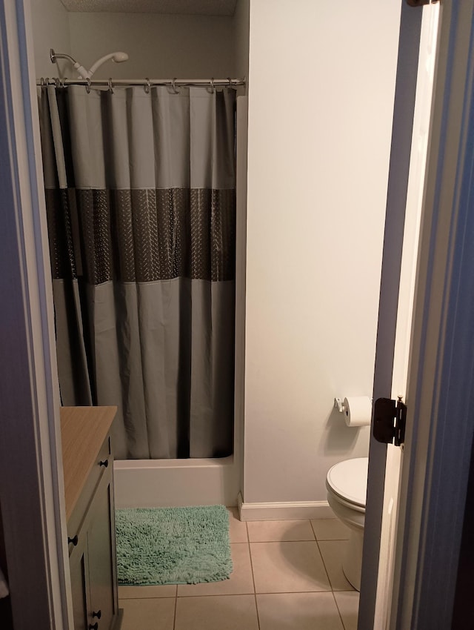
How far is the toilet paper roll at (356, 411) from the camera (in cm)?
251.0
